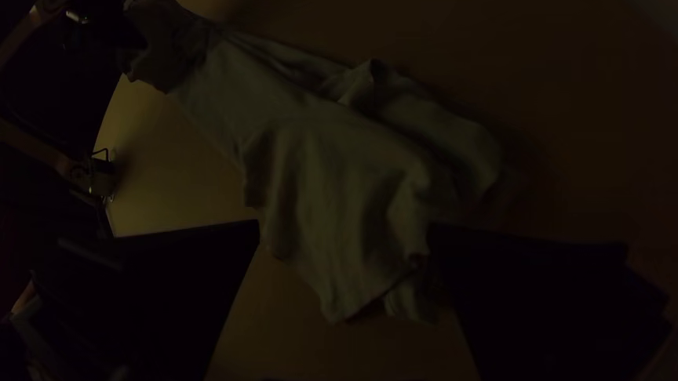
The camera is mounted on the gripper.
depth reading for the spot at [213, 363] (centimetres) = 29
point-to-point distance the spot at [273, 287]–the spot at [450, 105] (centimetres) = 24
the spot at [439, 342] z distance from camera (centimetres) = 19
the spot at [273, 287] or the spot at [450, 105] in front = spot at [450, 105]
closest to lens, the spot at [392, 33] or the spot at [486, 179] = spot at [486, 179]
